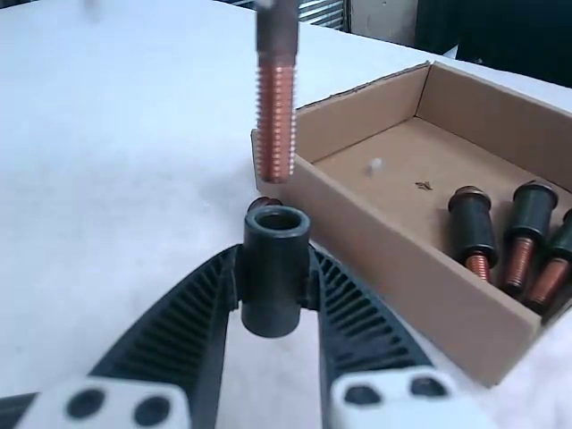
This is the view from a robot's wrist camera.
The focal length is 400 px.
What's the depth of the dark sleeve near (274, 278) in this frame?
~120 mm
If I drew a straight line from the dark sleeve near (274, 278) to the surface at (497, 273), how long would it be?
~130 mm
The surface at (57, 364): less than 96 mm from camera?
no
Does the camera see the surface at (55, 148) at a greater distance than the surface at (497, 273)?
yes
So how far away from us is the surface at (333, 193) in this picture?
~187 mm
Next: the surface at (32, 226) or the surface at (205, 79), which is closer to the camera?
the surface at (32, 226)
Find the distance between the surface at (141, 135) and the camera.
~327 mm
